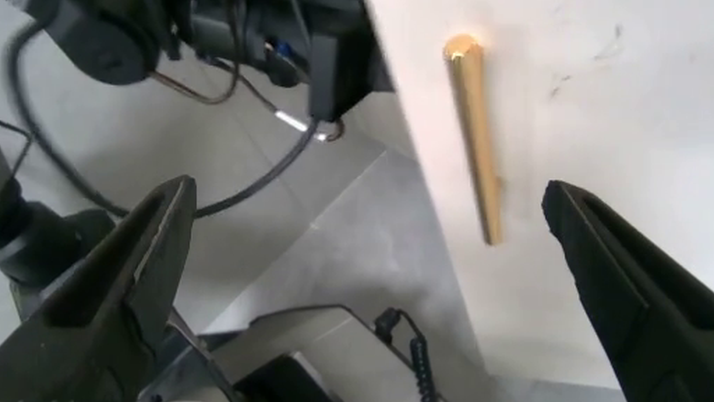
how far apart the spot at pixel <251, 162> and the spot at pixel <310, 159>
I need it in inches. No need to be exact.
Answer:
Best guess: 6 in.
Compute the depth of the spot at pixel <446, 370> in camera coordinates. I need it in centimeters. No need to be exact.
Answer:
The depth is 78 cm.
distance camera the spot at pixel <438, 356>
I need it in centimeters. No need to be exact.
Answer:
Estimated at 80 cm.
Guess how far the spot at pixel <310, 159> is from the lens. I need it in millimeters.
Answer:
It's about 961 mm away.
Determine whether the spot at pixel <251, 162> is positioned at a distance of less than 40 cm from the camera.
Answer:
nope
